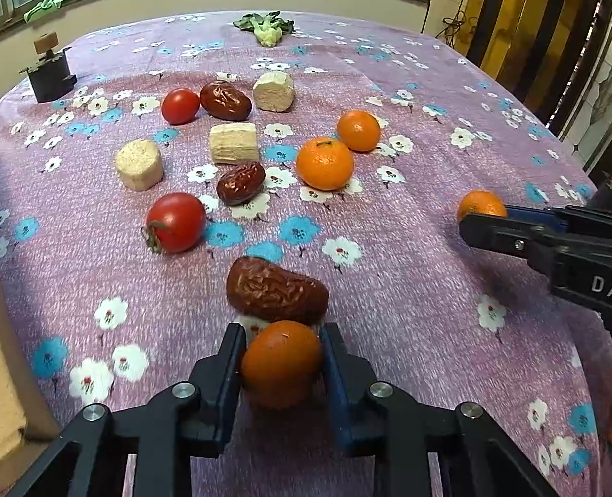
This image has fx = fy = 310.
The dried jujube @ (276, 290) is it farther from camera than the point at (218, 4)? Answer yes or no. No.
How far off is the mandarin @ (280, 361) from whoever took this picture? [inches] It's about 3.7 inches away.
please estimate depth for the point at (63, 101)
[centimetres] Estimated at 22.6 centimetres.
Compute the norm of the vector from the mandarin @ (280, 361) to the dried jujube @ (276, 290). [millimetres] roughly 36 millimetres
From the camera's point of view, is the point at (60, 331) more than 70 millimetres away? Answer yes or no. Yes.
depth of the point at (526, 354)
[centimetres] Roughly 14.1 centimetres from the viewpoint.
